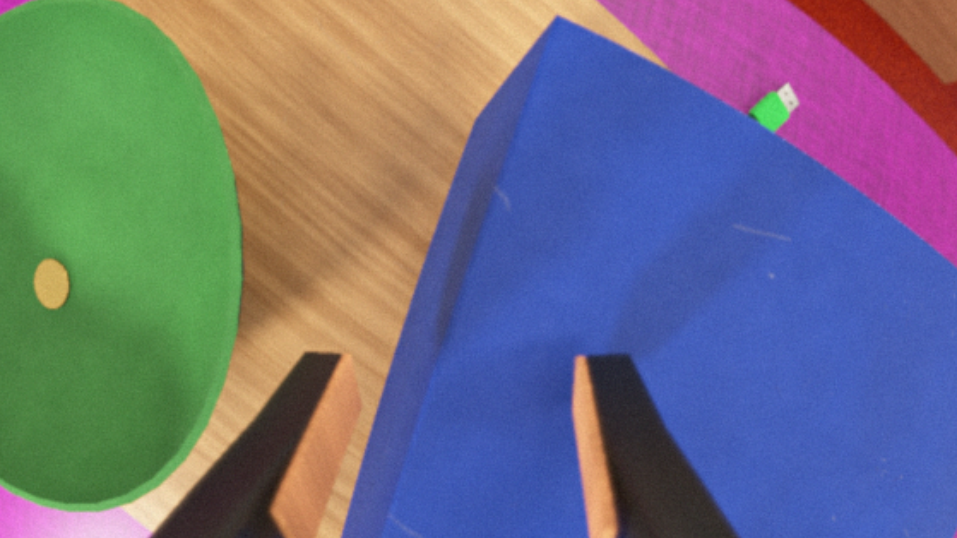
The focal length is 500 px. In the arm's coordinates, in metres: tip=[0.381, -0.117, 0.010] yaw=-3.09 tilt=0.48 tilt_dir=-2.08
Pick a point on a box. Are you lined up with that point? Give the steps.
Box: pixel (730, 336)
Going straight down, the gripper lands at: (423, 315)
Gap right in the image ≈ 0.056 m
Gap up in the image ≈ 0.004 m
Image right, in the arm's axes = (cos(yaw), sin(yaw)) = (cos(-3.09), sin(-3.09)) = (-0.999, -0.052)
Image up, in the arm's axes = (-sin(yaw), cos(yaw)) = (0.052, -0.999)
Move = gap right × image right + gap up × image up = 0.056 × (-0.999, -0.052) + 0.004 × (0.052, -0.999) = (-0.056, -0.007) m
Goal = tip + move = (0.381, -0.117) + (-0.056, -0.007) = (0.325, -0.124) m
Length of the move = √((-0.056)² + (-0.007)²) = 0.056 m
Lined up (within 0.02 m)? 0.056 ≥ 0.02, so no
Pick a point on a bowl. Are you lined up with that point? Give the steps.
Bowl: pixel (127, 244)
Going straight down, the gripper lands at: (423, 315)
Gap right in the image ≈ -0.108 m
Gap up in the image ≈ 0.025 m
Image right, in the arm's axes = (cos(yaw), sin(yaw)) = (cos(-3.09), sin(-3.09)) = (-0.999, -0.052)
Image up, in the arm's axes = (-sin(yaw), cos(yaw)) = (0.052, -0.999)
Move = gap right × image right + gap up × image up = -0.108 × (-0.999, -0.052) + 0.025 × (0.052, -0.999) = (0.109, -0.019) m
Goal = tip + move = (0.381, -0.117) + (0.109, -0.019) = (0.490, -0.136) m
Length of the move = √(0.109² + (-0.019)²) = 0.111 m
Lined up (within 0.02 m)? 0.111 ≥ 0.02, so no
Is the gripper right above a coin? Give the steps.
Coin: pixel (52, 283)
Going straight down, the gripper lands at: (423, 315)
Gap right in the image ≈ -0.145 m
Gap up in the image ≈ 0.010 m
Image right, in the arm's axes = (cos(yaw), sin(yaw)) = (cos(-3.09), sin(-3.09)) = (-0.999, -0.052)
Image up, in the arm's axes = (-sin(yaw), cos(yaw)) = (0.052, -0.999)
Move = gap right × image right + gap up × image up = -0.145 × (-0.999, -0.052) + 0.010 × (0.052, -0.999) = (0.145, -0.002) m
Goal = tip + move = (0.381, -0.117) + (0.145, -0.002) = (0.526, -0.119) m
Length of the move = √(0.145² + (-0.002)²) = 0.145 m
Lined up (within 0.02 m)? 0.145 ≥ 0.02, so no
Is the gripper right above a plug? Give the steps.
Plug: pixel (774, 108)
Going straight down, the gripper lands at: (423, 315)
Gap right in the image ≈ 0.158 m
Gap up in the image ≈ 0.085 m
Image right, in the arm's axes = (cos(yaw), sin(yaw)) = (cos(-3.09), sin(-3.09)) = (-0.999, -0.052)
Image up, in the arm's axes = (-sin(yaw), cos(yaw)) = (0.052, -0.999)
Move = gap right × image right + gap up × image up = 0.158 × (-0.999, -0.052) + 0.085 × (0.052, -0.999) = (-0.153, -0.093) m
Goal = tip + move = (0.381, -0.117) + (-0.153, -0.093) = (0.228, -0.210) m
Length of the move = √((-0.153)² + (-0.093)²) = 0.179 m
Lined up (within 0.02 m)? 0.179 ≥ 0.02, so no
